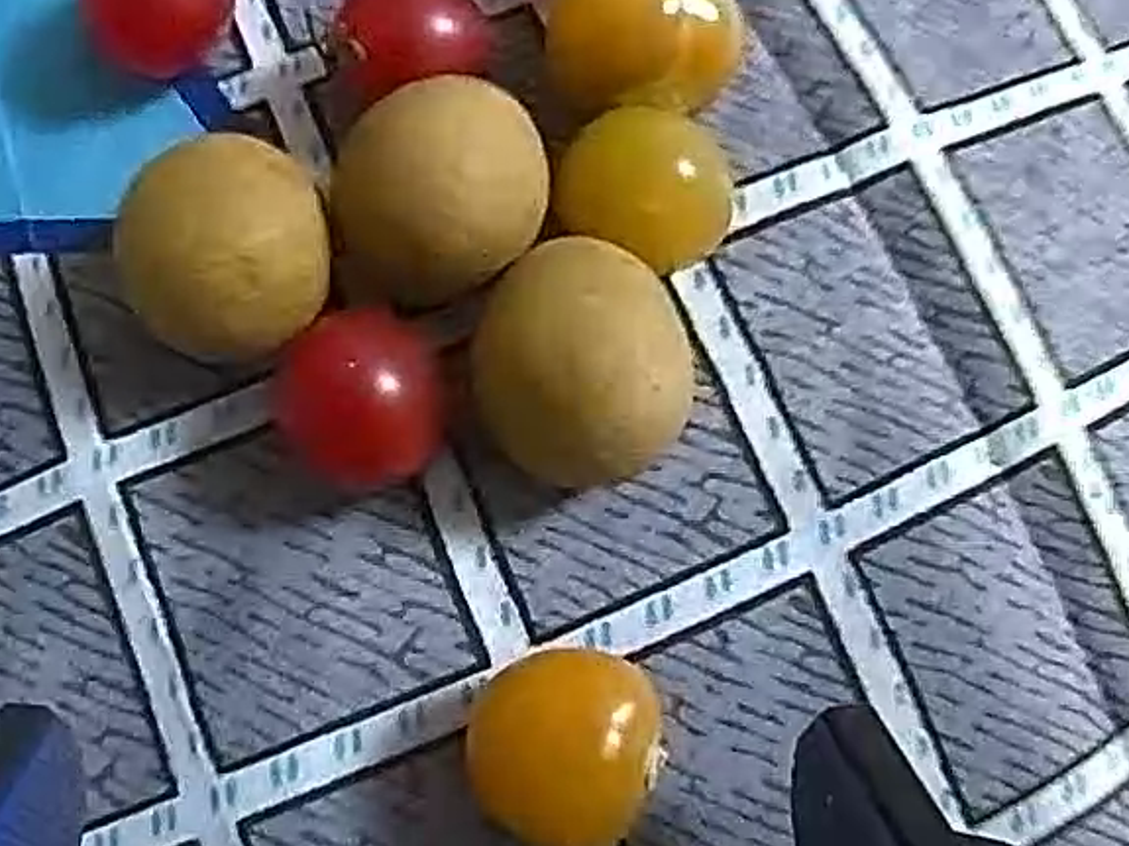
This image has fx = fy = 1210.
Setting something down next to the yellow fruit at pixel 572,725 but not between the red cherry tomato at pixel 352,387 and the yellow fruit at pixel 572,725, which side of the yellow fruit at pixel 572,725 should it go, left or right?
right

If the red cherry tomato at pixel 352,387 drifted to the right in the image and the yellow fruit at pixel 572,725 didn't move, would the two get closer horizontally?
yes

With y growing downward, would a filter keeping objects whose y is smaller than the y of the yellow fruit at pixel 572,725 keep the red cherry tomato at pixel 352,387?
yes

